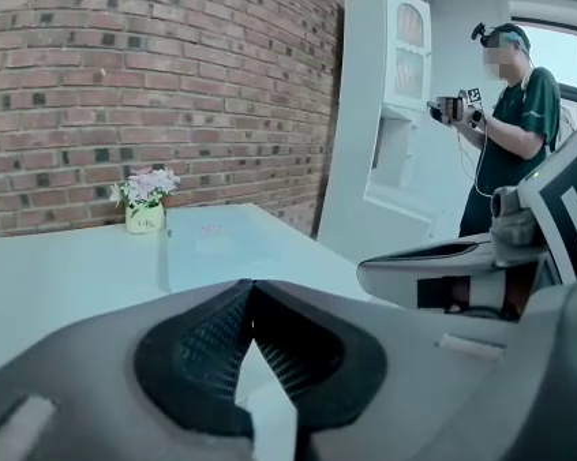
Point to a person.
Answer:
[513, 130]

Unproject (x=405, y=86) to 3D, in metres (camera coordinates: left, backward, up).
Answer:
(-0.765, -1.016, 0.823)

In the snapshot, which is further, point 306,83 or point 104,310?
point 306,83

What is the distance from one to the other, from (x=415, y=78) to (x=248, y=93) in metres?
1.14

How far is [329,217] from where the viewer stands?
1.28 meters

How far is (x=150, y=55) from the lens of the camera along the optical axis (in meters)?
0.38

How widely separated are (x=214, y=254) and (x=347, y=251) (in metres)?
0.98

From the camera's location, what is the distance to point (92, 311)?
0.920ft

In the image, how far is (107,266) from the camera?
38.2 centimetres

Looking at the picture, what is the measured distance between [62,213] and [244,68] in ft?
2.71

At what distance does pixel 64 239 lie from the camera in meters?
0.39

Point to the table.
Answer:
(0,295)

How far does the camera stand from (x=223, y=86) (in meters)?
0.59

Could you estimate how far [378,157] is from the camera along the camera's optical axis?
162.2 cm

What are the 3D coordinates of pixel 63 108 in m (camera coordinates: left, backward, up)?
(0.597, -0.281, 0.297)

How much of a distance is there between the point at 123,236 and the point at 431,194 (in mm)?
2188

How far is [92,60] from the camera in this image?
0.27m

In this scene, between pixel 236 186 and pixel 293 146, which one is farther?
pixel 293 146

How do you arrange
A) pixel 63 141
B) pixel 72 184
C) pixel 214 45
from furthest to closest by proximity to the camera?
pixel 214 45
pixel 72 184
pixel 63 141
